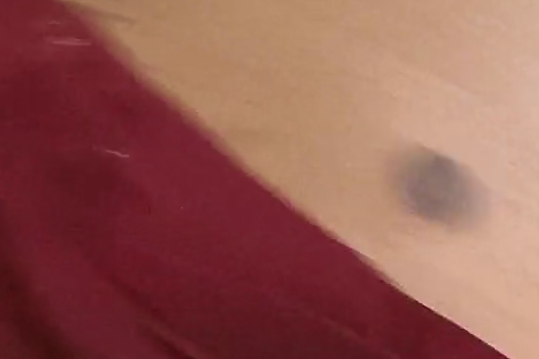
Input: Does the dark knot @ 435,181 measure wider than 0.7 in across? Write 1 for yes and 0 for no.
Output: 1
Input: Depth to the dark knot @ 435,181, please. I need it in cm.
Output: 21.1 cm.
